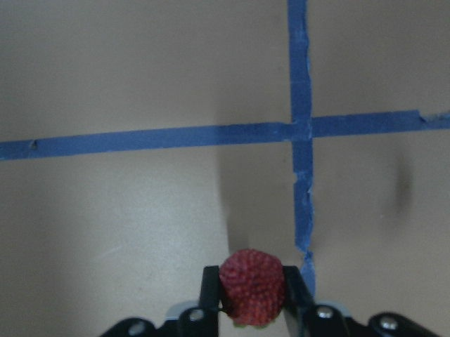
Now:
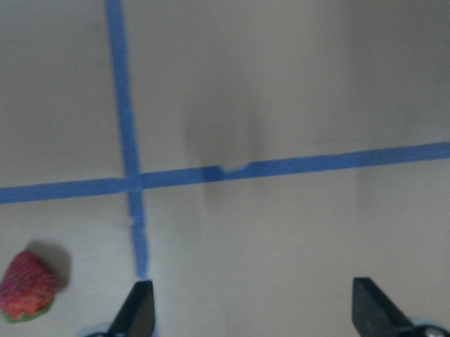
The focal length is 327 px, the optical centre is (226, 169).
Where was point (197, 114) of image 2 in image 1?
[394, 38]
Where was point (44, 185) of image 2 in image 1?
[190, 131]
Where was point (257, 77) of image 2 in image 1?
out of view
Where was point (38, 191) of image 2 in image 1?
[181, 138]
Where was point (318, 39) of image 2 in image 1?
out of view
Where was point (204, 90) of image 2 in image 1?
[407, 5]
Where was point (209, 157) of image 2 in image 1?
[405, 97]
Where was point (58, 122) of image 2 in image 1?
[213, 50]
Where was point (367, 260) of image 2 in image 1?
out of view
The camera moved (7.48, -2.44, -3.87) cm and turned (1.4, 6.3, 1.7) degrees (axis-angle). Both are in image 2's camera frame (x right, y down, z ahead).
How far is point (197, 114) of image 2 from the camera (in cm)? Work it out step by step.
In image 1: (394, 38)
Lens distortion: small
Corrected for the turn = (394, 38) rotated by (-1.4, -6.3, -1.7) degrees = (346, 49)
Disparity in x = 346 − 197 = 149 px
Pixels from centre = 346 − 226 = 120 px
Depth = (focal length × move right − pixels from centre × move ahead) / disparity = (327 × 7.48 − 120 × (-3.87)) / 149 = (2445.96 − (-464.4)) / 149 = 2910.36 / 149 = 19.5 cm
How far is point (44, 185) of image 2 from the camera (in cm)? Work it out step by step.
In image 1: (190, 131)
Lens distortion: small
Corrected for the turn = (190, 131) rotated by (-1.4, -6.3, -1.7) degrees = (152, 140)
Disparity in x = 152 − 44 = 108 px
Pixels from centre = 152 − 226 = -74 px
Depth = (focal length × move right − pixels from centre × move ahead) / disparity = (327 × 7.48 − (-74) × (-3.87)) / 108 = (2445.96 − 286.38) / 108 = 2159.58 / 108 = 20.0 cm
